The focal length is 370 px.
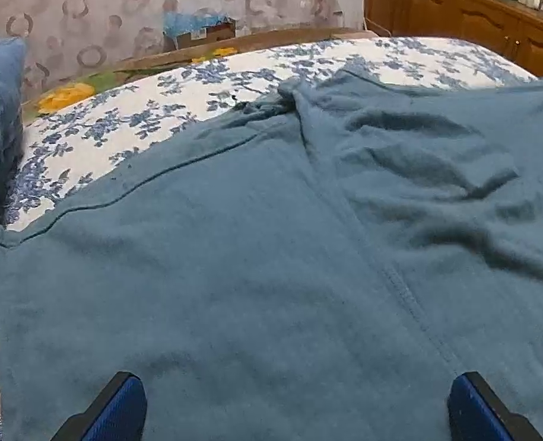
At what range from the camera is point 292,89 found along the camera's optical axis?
9.79 inches

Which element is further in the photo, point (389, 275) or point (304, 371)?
point (389, 275)

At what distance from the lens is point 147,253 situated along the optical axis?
16.3cm

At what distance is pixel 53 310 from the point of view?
0.470 feet

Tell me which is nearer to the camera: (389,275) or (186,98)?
(389,275)

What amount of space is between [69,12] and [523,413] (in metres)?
2.19

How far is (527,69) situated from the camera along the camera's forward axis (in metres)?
1.10

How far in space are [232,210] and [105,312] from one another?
2.97 inches

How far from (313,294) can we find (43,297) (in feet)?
0.41

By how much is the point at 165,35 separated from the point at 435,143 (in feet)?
6.34

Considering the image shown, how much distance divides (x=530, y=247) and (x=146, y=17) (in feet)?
6.79

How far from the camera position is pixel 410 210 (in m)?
0.17

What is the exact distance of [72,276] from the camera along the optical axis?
0.520 ft

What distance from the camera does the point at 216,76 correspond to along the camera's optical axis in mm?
323

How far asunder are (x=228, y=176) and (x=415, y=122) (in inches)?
4.88

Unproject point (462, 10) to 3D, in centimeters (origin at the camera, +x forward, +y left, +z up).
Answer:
(131.1, -82.3, 99.1)

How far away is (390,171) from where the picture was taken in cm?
19.0

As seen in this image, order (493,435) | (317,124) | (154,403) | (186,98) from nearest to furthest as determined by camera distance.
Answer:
(493,435)
(154,403)
(317,124)
(186,98)

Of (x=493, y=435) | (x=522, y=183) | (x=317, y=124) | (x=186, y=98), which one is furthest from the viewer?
(x=186, y=98)

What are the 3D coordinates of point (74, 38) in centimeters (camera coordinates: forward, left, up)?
(161.2, 105.7, 101.9)

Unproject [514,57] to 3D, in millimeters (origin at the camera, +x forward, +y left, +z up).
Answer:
(1145, -942, 706)

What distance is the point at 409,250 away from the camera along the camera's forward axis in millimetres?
151
